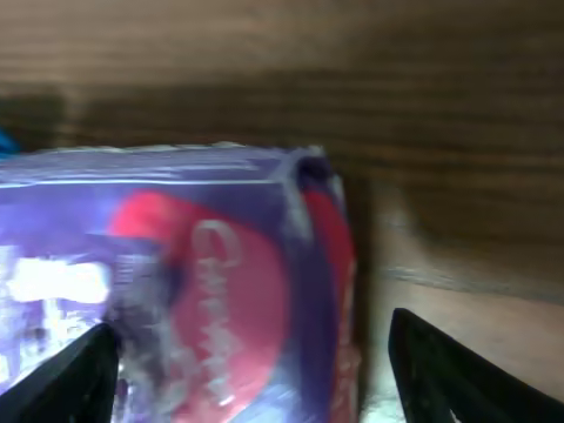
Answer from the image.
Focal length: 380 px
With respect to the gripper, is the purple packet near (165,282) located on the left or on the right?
left
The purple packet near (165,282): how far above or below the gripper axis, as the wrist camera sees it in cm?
up by 1.9
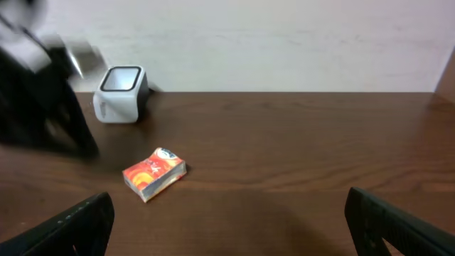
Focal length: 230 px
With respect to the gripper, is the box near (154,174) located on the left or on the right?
left
